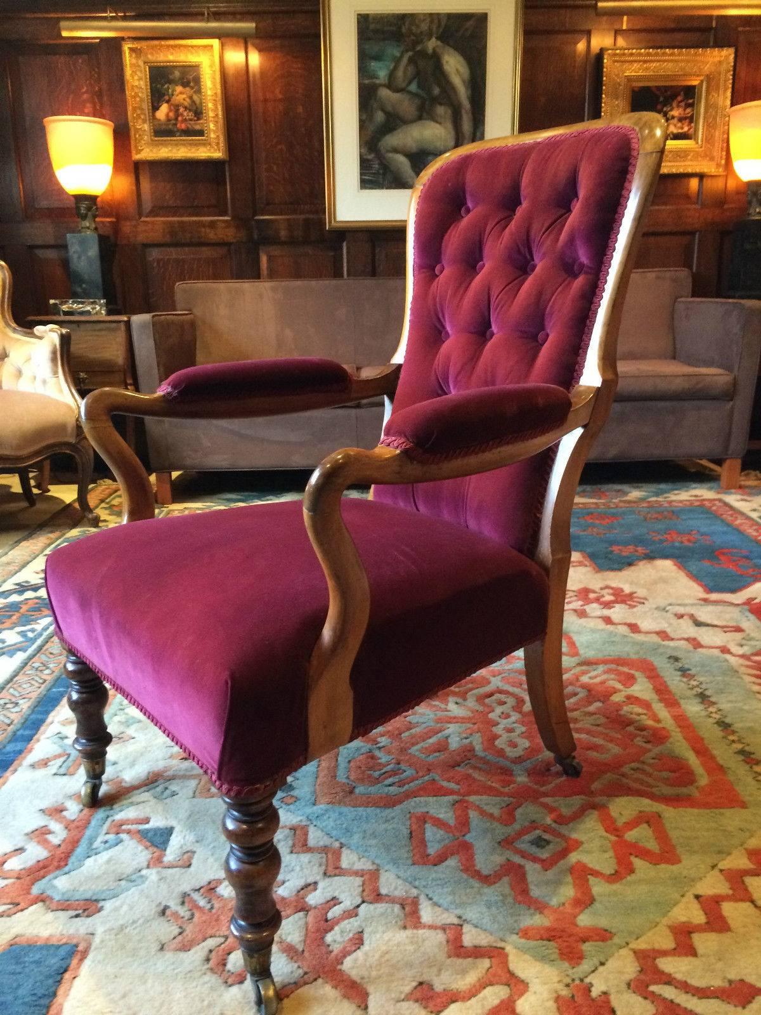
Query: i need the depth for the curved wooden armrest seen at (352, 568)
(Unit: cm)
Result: It's 123.1 cm away.
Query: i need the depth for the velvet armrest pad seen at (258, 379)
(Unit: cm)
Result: It's 160.4 cm away.
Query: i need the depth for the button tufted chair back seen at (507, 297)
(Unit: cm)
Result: It's 162.6 cm away.
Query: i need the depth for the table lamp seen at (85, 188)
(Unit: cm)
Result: It's 353.4 cm away.
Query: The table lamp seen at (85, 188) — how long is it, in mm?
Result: 627 mm or so.
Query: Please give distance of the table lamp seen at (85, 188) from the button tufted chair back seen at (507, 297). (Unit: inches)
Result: About 91.8 in.
